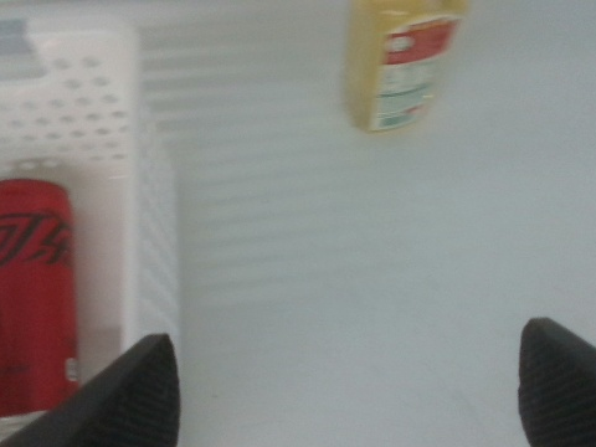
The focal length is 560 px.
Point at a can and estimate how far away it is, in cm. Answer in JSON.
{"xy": [20, 298], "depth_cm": 30.4}
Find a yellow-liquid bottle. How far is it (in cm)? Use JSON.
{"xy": [405, 62], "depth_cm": 34.4}
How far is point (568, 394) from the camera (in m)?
0.099
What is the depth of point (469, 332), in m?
0.380
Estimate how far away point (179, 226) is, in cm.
40.8
